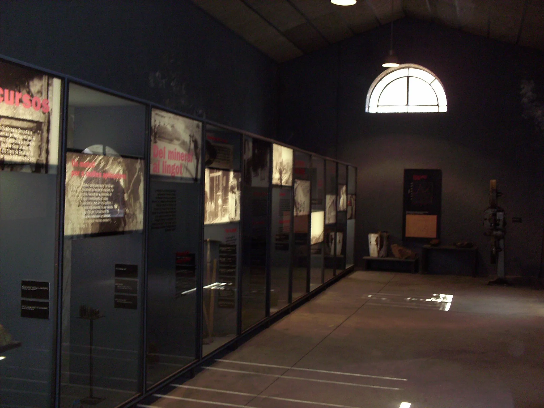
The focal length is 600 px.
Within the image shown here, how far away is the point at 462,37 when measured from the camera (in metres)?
12.6

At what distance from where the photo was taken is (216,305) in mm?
5762

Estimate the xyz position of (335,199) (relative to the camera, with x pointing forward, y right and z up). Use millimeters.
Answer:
(10578, 1114, 77)

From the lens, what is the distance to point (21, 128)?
2.94 metres

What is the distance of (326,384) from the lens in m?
5.06

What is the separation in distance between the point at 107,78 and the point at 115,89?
0.56ft

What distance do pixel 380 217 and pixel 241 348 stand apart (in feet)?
24.9

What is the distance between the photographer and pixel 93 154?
3588mm

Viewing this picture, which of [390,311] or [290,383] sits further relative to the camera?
[390,311]

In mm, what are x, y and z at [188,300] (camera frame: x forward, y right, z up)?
(5047, -702, -814)

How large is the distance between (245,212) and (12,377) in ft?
11.9

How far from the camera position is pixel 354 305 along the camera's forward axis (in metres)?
8.82

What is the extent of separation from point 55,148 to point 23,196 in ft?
1.33

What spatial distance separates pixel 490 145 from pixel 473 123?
576 millimetres

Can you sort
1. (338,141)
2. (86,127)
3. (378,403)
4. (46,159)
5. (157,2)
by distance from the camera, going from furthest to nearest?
(338,141) → (157,2) → (378,403) → (86,127) → (46,159)

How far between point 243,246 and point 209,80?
4.34 meters

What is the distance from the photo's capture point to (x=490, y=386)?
16.6 feet

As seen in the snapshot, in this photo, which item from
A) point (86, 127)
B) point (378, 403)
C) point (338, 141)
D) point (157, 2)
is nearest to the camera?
point (86, 127)

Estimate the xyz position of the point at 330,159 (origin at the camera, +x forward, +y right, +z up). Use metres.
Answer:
(10.04, 0.98, 0.75)

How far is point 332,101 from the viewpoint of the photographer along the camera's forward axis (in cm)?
1348

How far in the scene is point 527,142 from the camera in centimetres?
1221

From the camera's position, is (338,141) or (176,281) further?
(338,141)

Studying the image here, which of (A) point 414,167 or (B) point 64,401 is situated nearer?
(B) point 64,401
